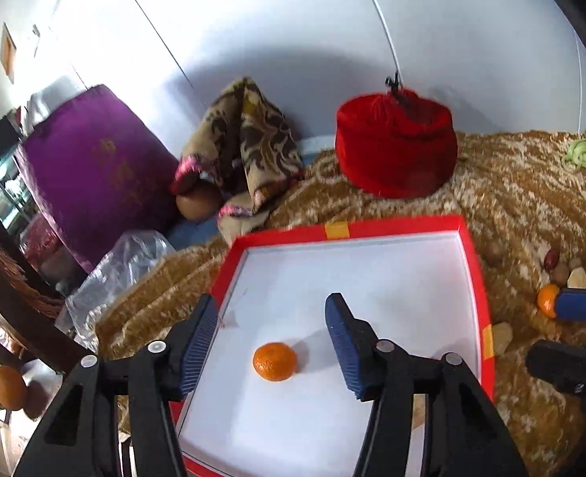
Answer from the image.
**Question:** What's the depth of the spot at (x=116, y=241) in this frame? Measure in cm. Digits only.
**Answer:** 33.7

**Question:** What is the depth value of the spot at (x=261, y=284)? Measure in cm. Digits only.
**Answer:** 27.2

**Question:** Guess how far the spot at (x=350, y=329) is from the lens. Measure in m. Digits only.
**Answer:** 0.087

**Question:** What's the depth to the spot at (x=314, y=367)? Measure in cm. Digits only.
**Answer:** 18.9

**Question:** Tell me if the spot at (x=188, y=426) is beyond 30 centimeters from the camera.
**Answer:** No

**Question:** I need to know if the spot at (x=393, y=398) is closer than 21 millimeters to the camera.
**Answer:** No

